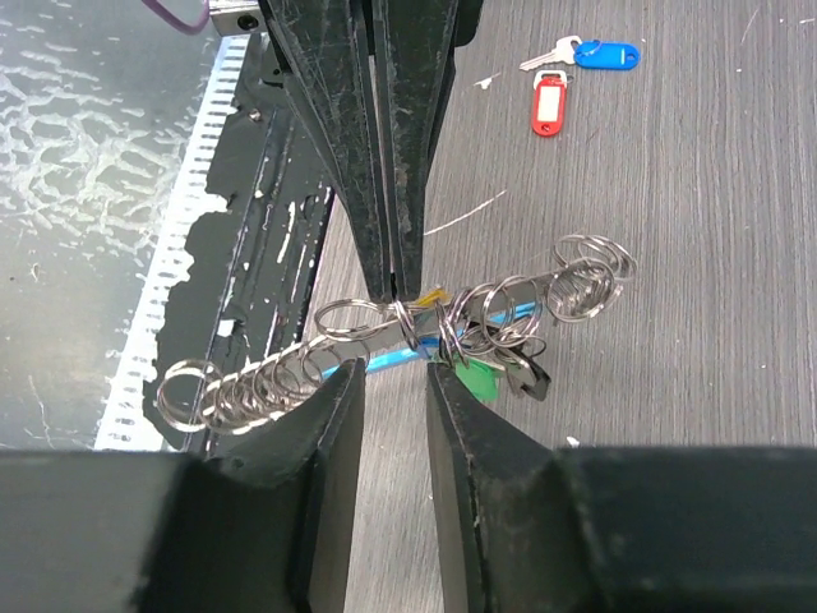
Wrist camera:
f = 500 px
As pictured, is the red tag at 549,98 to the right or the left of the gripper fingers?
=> right
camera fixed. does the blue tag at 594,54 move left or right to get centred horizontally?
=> left
